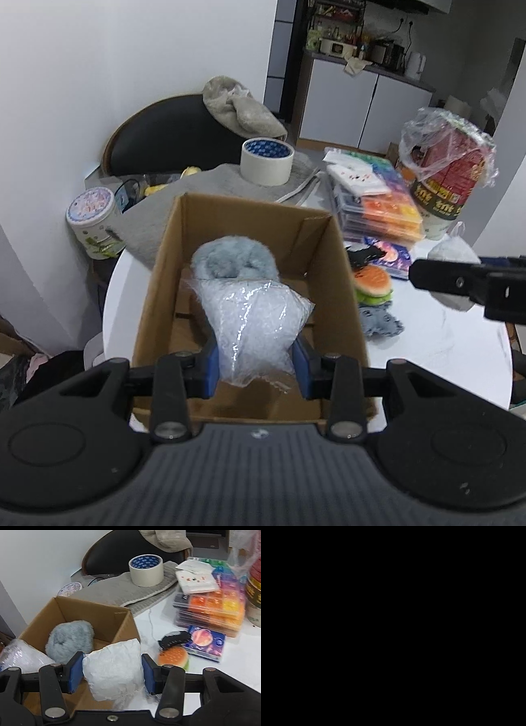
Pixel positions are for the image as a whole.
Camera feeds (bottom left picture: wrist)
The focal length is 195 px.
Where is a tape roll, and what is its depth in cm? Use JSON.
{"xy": [146, 569], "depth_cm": 44.2}
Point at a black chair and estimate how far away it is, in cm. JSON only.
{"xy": [118, 550], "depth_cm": 88.3}
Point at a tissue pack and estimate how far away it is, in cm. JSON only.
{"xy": [205, 642], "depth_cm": 29.9}
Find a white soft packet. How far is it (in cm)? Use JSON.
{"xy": [115, 672], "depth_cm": 12.1}
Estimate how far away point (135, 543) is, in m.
0.844
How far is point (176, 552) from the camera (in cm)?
74.9
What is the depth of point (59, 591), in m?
0.864
